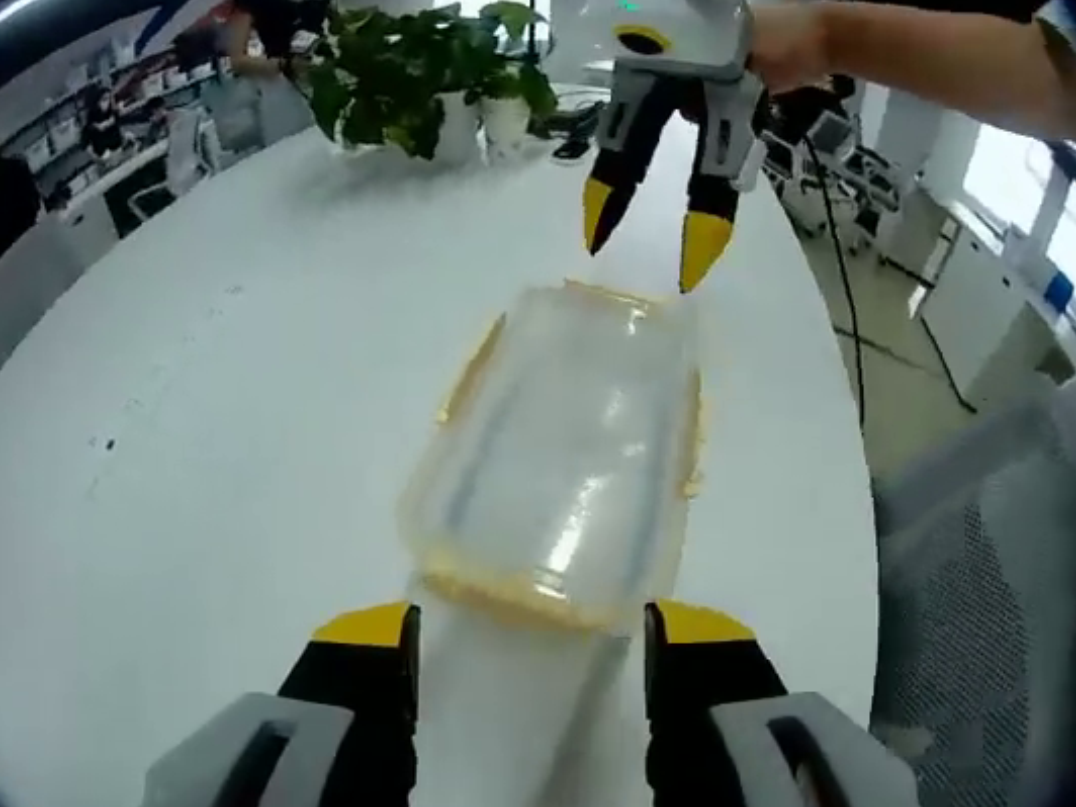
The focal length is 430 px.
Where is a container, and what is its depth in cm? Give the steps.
Location: (551, 486)
Edges: (438, 435), (692, 476)
Size in pixels = sqrt((692 - 438)^2 + (476 - 435)^2) = 257 px
Actual size: about 16.0 cm
Depth = focal length * actual size / size in pixels = 430 * 16.0 / 257 = 26.8 cm
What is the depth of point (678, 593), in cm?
20.7
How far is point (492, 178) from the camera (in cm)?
54.2
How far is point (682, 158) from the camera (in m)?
0.716
